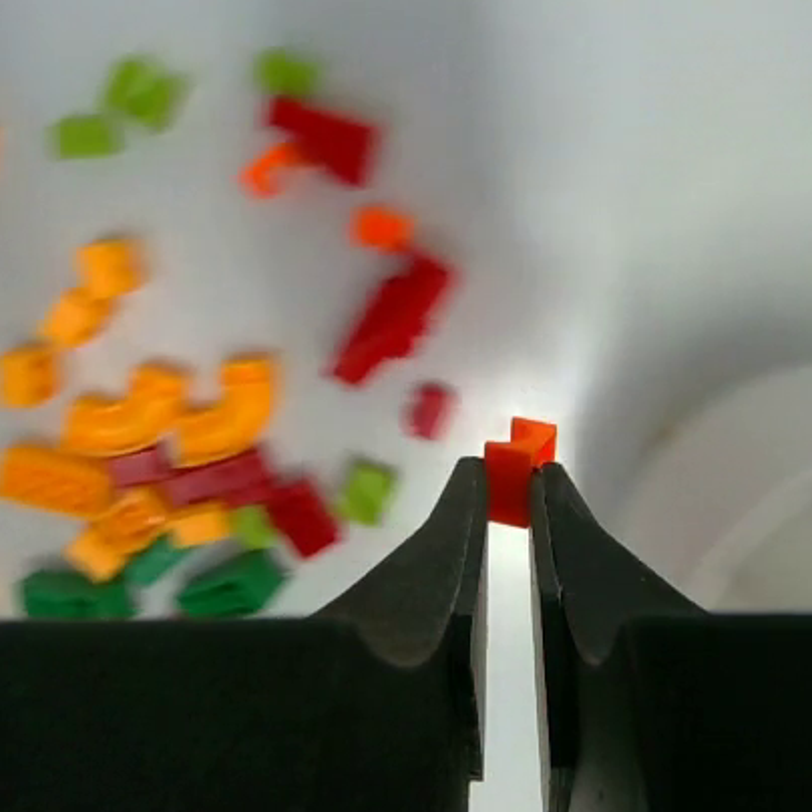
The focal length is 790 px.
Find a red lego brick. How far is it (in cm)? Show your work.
Position in the image: (334, 141)
Endpoints: (268, 120), (375, 160)
Apparent size = sqrt((375 - 268)**2 + (160 - 120)**2) = 114 px
Physical size ~ 3.2 cm
Distance from the camera = focal length * physical size / apparent size = 790 * 3.2 / 114 = 22.2 cm
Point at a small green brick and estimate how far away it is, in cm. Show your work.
Position in the image: (79, 135)
Endpoints: (51, 136), (119, 136)
Apparent size = 119 - 51 = 68 px
Physical size ~ 2.1 cm
Distance from the camera = focal length * physical size / apparent size = 790 * 2.1 / 68 = 24.4 cm
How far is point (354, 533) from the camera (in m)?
0.267
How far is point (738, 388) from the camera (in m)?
0.267
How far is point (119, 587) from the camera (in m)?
0.255
